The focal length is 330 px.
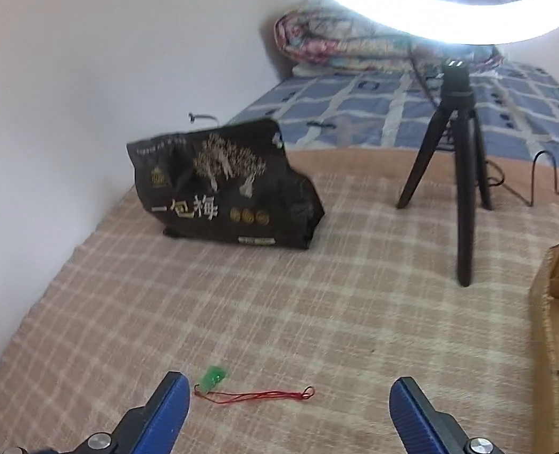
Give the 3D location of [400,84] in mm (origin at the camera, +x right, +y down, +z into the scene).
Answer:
(330, -417, 821)

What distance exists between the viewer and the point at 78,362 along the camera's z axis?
1.026 feet

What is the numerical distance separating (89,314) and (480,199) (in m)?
0.524

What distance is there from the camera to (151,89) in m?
0.649

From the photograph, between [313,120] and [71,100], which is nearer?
[71,100]

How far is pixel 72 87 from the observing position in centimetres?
47.7

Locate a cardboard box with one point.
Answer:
(553, 345)

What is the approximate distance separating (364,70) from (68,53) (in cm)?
84.8

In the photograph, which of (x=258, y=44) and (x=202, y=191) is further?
(x=258, y=44)

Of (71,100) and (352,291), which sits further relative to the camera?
(71,100)

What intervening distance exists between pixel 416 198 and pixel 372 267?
0.425ft

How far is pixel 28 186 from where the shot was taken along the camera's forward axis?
0.431 metres

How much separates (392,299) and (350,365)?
0.248 feet

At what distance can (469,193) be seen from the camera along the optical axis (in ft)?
0.839

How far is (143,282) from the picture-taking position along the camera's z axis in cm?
39.1

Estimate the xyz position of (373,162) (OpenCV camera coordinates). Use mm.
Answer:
(137, -99, 470)

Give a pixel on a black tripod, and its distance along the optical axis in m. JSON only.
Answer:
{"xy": [463, 174], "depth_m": 0.254}

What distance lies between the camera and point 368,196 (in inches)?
16.01

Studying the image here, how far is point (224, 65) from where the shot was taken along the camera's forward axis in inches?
33.59
